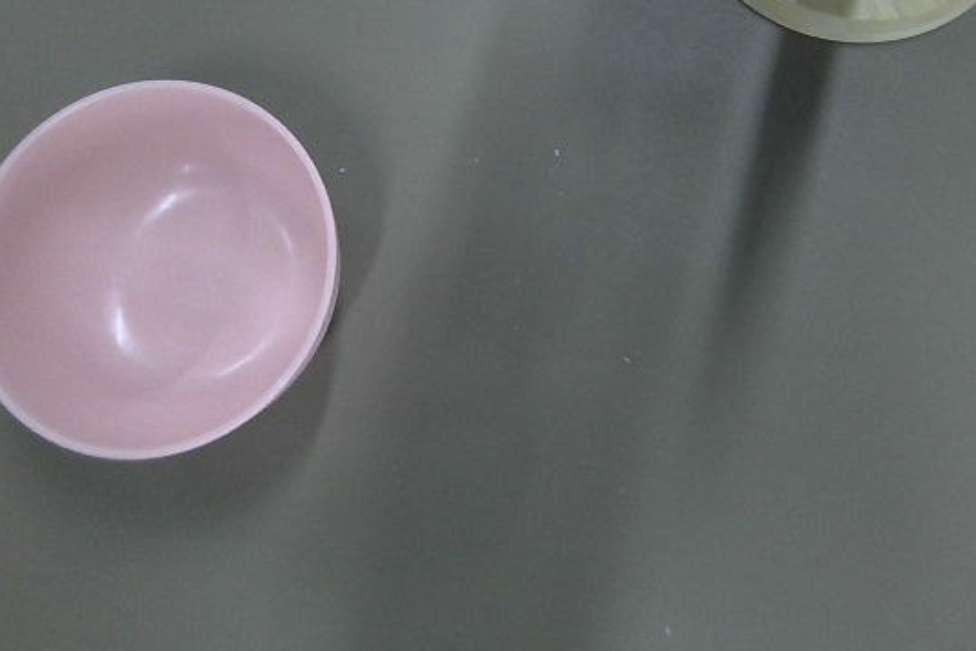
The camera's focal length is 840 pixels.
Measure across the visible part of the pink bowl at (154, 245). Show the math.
True span ≈ 13.7 cm
Edges: (153, 83), (153, 456)
Apparent span = 456 − 83 = 373 px
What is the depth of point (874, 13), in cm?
36.7
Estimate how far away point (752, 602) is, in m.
0.325
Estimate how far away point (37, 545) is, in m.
0.335
